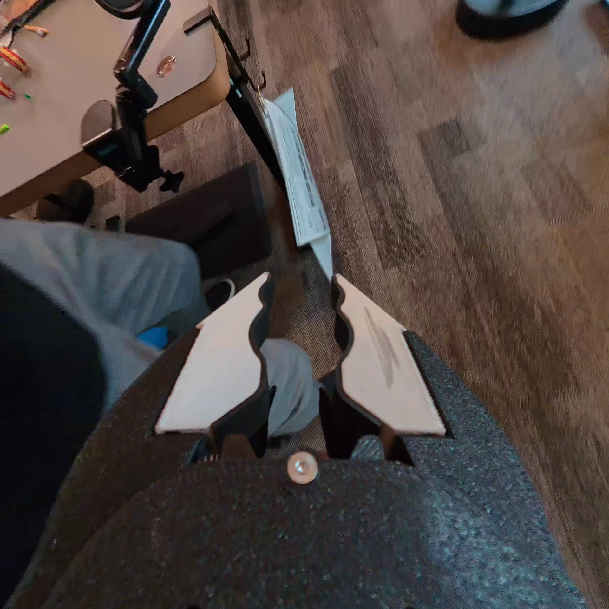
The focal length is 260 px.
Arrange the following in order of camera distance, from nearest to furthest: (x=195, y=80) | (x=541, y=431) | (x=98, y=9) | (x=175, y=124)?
1. (x=195, y=80)
2. (x=175, y=124)
3. (x=98, y=9)
4. (x=541, y=431)

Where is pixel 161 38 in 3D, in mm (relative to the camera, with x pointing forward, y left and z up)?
(366, 205, 381)

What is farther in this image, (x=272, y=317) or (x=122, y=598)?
(x=272, y=317)

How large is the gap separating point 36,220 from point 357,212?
1770mm

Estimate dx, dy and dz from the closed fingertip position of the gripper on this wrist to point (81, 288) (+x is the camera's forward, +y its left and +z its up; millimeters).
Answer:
(181, 291, 6)

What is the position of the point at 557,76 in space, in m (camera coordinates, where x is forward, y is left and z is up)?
(0.868, -0.858, 0.773)

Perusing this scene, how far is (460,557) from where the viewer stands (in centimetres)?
4.1

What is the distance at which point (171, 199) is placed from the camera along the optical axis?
51.32 inches

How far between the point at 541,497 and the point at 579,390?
30.5 cm

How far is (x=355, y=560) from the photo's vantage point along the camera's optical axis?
0.040 m

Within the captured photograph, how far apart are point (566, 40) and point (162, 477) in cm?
156.6

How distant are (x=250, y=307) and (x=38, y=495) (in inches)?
7.16

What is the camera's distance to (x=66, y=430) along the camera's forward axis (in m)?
0.178

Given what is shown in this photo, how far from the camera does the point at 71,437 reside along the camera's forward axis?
17.8cm

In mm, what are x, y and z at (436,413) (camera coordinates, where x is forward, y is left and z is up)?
(66, -34, -28)

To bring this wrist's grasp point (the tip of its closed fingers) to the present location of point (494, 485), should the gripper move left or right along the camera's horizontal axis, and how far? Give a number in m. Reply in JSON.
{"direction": "right", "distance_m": 0.038}

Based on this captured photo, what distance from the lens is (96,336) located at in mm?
243

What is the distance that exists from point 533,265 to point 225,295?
1063mm

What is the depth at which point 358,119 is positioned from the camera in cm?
108.0

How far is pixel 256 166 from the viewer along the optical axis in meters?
1.191

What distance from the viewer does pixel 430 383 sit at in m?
0.074

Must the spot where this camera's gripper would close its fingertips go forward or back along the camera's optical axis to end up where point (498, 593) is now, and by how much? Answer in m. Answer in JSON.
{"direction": "back", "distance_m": 0.115}

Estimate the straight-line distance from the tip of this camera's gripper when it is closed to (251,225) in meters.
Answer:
1.046

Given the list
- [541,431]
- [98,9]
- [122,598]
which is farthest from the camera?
[541,431]

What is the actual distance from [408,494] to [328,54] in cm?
167.6

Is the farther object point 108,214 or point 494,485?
point 108,214
